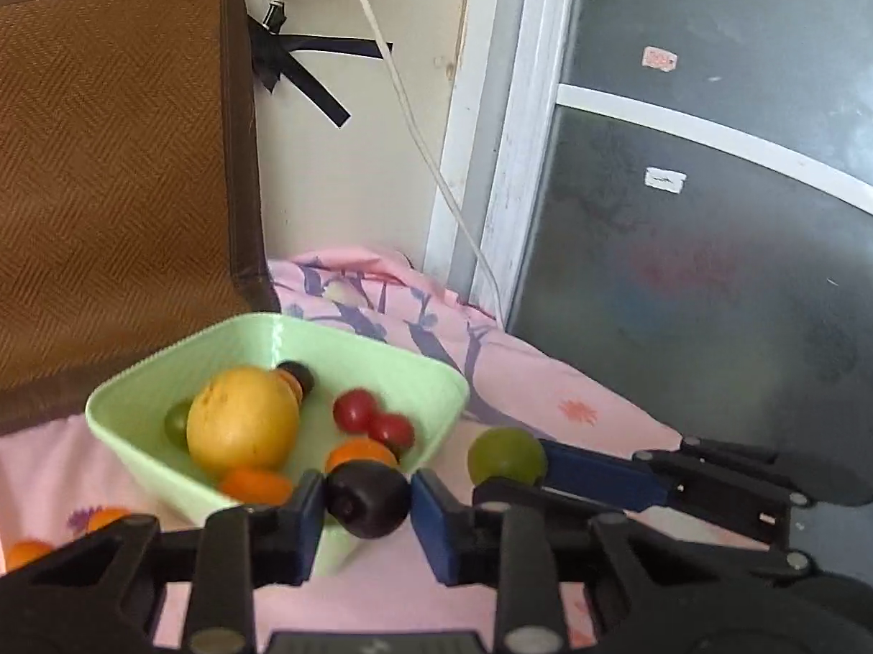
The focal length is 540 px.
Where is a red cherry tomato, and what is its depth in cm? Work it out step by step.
Location: (354, 407)
Edges: (341, 431), (366, 390)
Apparent size = sqrt((366 - 341)^2 + (431 - 390)^2) = 48 px
Physical size ≈ 2.9 cm
Depth = focal length * physical size / apparent size = 540 * 2.9 / 48 = 32.6 cm
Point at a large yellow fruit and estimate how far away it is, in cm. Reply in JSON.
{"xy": [247, 416], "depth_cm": 25.8}
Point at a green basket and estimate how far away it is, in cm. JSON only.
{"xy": [127, 410], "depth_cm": 28.2}
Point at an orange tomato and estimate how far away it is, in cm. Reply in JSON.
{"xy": [247, 484], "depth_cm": 23.7}
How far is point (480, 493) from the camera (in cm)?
17.7
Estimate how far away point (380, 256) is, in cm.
55.1
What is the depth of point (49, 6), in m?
0.263
